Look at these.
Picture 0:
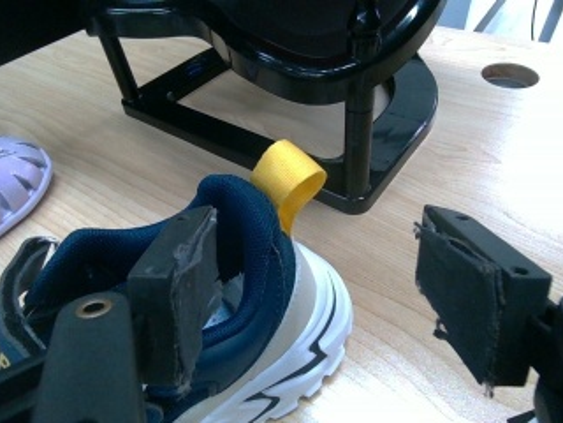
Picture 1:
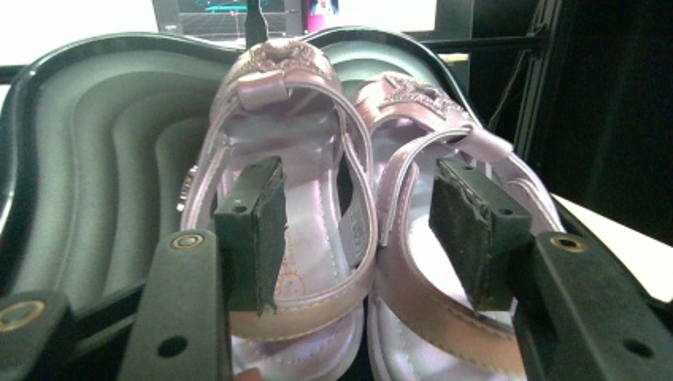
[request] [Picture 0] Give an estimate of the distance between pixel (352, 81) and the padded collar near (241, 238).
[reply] roughly 10.4 centimeters
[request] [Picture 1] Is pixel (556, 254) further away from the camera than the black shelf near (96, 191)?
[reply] No
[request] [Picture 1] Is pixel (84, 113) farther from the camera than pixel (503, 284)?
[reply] Yes
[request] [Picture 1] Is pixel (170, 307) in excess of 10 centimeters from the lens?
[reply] No
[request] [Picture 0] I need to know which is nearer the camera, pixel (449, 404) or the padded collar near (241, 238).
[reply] The padded collar near (241, 238), I think.
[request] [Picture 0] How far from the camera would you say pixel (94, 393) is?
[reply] It's roughly 4.9 centimeters from the lens.
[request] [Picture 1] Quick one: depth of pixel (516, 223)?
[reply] Approximately 7.2 centimeters.
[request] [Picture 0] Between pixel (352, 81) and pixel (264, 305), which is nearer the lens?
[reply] That would be pixel (264, 305).
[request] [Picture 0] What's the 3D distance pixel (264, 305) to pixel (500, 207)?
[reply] Roughly 19.6 centimeters in a straight line.
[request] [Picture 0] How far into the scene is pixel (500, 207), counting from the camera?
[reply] Approximately 25.1 centimeters.
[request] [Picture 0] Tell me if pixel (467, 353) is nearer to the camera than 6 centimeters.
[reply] No
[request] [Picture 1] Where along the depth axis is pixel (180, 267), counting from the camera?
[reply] Maybe 6.6 centimeters.
